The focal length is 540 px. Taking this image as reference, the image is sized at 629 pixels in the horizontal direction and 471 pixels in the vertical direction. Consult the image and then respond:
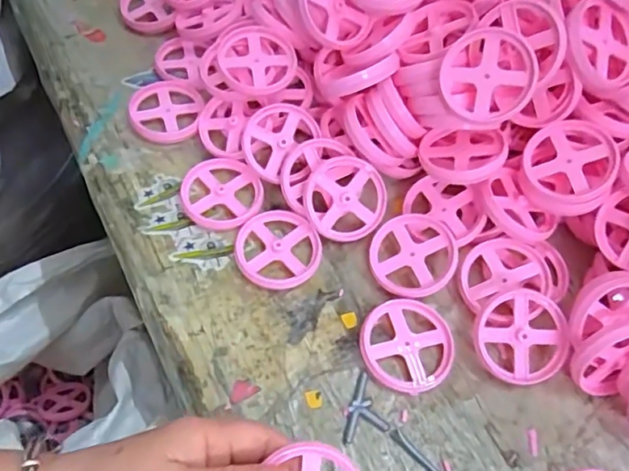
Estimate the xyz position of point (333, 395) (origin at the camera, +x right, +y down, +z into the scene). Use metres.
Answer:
(0.013, 0.107, 0.363)

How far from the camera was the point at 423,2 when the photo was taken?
450mm

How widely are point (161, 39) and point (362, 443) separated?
41.8 cm

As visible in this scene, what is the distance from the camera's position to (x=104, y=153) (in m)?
0.454

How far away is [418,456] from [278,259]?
0.167 metres

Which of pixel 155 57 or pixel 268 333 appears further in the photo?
pixel 155 57

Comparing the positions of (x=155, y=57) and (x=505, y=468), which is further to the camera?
(x=155, y=57)

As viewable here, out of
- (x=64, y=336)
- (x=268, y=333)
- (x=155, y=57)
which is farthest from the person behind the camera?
(x=64, y=336)

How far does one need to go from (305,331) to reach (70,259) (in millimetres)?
319

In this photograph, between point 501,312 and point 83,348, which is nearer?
point 501,312

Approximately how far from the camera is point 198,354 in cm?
37.1

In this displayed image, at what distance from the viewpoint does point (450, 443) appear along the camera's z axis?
35.4 centimetres

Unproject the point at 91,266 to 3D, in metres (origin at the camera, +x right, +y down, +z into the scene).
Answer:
(-0.249, 0.035, 0.607)

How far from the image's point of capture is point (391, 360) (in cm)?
38.0

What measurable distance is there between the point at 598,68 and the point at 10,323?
1.933 feet

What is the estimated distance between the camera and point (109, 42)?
53.1 cm

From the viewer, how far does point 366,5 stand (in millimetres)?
431

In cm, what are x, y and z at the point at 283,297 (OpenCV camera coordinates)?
(-2.3, 4.6, 40.1)

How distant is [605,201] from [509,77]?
11.9cm

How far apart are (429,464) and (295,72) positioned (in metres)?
0.319

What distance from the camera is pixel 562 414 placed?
371 millimetres

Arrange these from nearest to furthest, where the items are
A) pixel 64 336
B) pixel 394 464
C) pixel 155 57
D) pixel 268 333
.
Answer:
pixel 394 464, pixel 268 333, pixel 155 57, pixel 64 336

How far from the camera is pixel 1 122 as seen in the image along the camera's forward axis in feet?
2.127
